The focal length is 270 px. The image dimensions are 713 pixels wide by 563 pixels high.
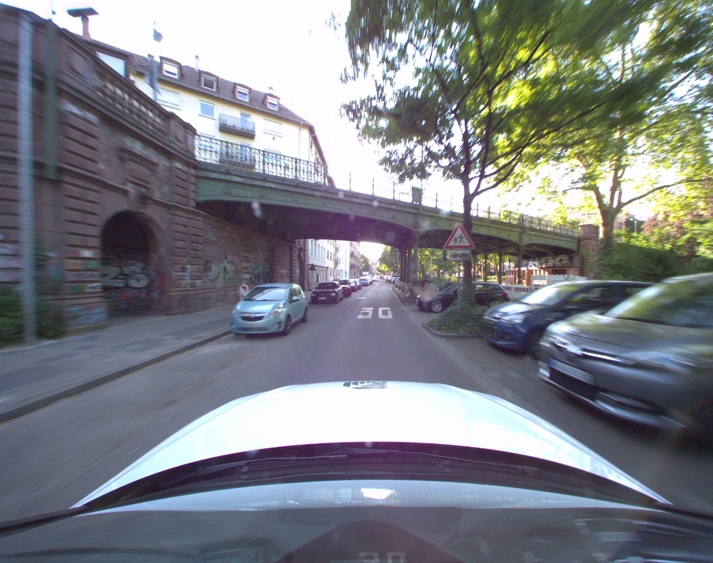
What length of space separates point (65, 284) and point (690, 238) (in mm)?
22541

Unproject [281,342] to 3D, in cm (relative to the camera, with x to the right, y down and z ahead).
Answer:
(-208, 160, 695)

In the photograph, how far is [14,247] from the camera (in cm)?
621

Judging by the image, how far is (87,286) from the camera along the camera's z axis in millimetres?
7320

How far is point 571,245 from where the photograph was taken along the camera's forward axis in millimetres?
31163

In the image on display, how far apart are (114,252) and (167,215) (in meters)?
2.30

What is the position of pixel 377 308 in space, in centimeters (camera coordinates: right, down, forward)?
(87, 153, 1455)

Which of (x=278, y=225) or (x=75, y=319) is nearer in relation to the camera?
(x=75, y=319)

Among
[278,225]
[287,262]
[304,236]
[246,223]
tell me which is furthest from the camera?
[304,236]

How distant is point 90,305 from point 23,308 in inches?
52.0

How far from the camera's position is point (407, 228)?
58.3 ft

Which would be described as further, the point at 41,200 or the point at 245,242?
the point at 245,242

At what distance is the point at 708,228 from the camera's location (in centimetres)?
1094

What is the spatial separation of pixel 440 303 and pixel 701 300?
9.31 metres

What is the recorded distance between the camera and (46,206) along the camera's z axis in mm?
6560

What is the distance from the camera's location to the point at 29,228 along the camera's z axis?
20.4 feet

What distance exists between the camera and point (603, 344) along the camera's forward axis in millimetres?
2831

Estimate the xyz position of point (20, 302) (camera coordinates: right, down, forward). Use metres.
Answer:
(-7.82, 0.52, 6.12)

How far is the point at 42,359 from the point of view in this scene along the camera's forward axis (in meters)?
5.05

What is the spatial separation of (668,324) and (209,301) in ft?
46.3

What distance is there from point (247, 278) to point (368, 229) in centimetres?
922

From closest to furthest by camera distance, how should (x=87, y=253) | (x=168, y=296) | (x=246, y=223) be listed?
(x=87, y=253) → (x=168, y=296) → (x=246, y=223)

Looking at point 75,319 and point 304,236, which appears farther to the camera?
point 304,236
